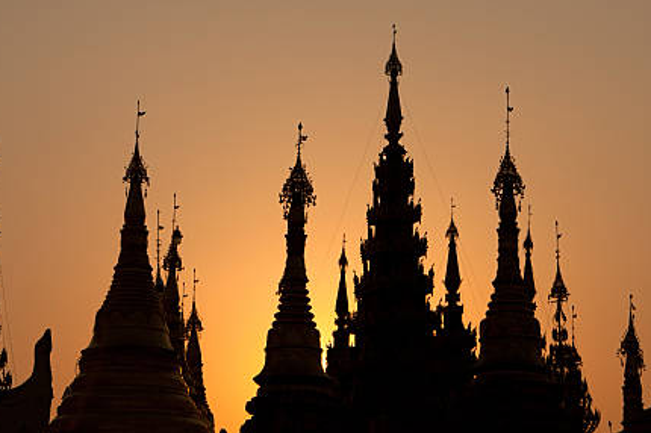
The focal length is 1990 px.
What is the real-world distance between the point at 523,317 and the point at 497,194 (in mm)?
3990

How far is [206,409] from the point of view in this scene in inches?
2962

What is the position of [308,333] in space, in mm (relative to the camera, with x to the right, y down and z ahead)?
(-474, 3194, 54075)

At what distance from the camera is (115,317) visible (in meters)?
64.8

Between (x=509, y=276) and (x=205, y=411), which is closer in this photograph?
(x=509, y=276)

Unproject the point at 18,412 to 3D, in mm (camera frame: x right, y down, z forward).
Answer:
(-9801, 6268, 63573)

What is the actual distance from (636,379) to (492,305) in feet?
65.2

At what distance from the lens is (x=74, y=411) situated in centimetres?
6328

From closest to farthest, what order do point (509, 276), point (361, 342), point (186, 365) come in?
1. point (509, 276)
2. point (361, 342)
3. point (186, 365)

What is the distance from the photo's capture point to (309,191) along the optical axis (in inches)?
2202

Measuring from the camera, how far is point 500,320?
177ft

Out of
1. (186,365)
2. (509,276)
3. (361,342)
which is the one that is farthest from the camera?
(186,365)

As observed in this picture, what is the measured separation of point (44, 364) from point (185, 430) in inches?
231

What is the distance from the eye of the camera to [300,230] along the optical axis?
5538cm

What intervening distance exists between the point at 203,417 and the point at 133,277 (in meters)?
5.34

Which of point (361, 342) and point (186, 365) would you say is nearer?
point (361, 342)

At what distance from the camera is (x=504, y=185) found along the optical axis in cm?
5622

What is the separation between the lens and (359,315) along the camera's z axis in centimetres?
6697

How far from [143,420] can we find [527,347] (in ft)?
47.9

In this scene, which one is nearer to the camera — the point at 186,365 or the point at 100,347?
the point at 100,347

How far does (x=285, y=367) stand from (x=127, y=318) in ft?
41.7

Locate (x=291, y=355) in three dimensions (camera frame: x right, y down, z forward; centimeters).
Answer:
(-92, 372, 5342)

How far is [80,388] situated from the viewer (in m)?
63.9
